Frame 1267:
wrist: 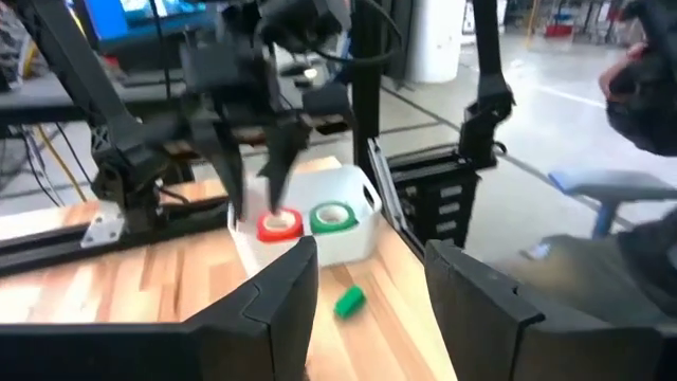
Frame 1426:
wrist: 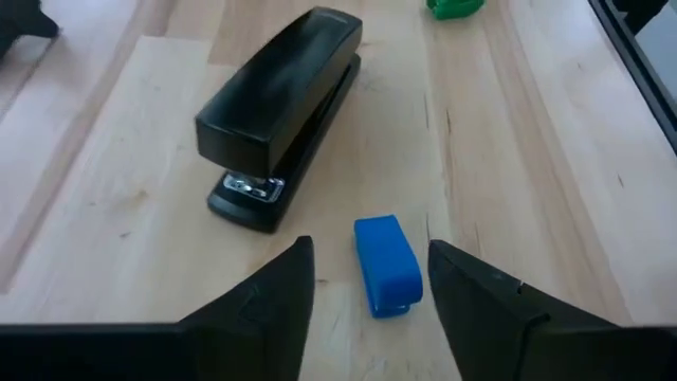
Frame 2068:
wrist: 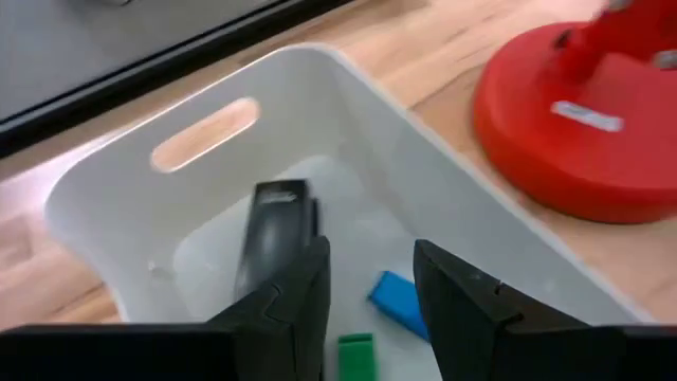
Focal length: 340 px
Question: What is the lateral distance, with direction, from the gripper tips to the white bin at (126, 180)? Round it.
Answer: 10 cm left

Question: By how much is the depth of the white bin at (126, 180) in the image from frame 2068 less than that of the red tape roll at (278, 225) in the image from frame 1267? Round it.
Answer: 32 cm

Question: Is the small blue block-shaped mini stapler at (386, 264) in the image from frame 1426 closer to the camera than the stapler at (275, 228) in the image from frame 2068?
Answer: yes

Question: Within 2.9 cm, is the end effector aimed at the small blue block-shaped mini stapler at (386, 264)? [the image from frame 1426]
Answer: yes

